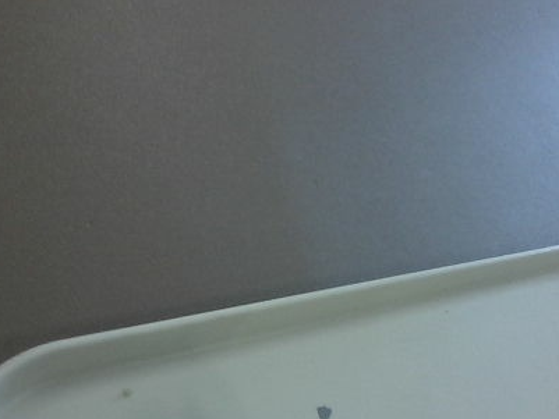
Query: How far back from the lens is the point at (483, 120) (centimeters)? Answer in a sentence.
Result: The z-distance from the camera to the point at (483, 120) is 31.8 cm.
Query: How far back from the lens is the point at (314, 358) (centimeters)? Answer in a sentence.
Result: The z-distance from the camera to the point at (314, 358) is 22.2 cm.
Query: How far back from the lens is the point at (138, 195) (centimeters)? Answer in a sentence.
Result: The z-distance from the camera to the point at (138, 195) is 22.1 cm.
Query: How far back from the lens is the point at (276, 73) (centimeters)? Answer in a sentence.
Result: The z-distance from the camera to the point at (276, 73) is 27.1 cm.
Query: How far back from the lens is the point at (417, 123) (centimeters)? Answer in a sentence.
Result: The z-distance from the camera to the point at (417, 123) is 29.6 cm.
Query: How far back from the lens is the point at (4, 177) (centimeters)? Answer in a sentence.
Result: The z-distance from the camera to the point at (4, 177) is 20.4 cm.
